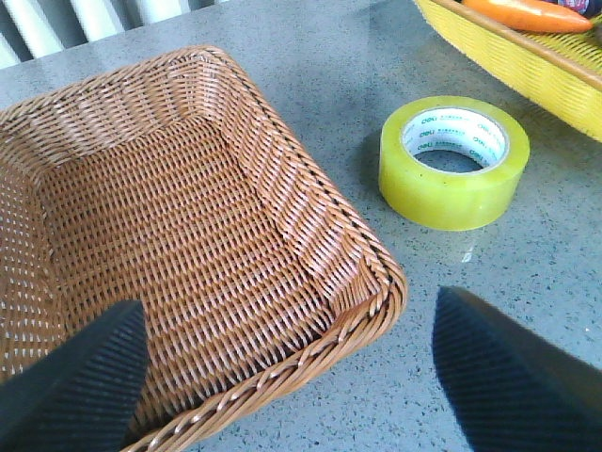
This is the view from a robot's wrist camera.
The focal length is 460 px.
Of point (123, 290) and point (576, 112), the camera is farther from point (576, 112).
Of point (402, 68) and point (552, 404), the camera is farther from point (402, 68).
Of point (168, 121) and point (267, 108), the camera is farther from point (168, 121).
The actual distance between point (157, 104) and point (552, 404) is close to 44.2 cm.
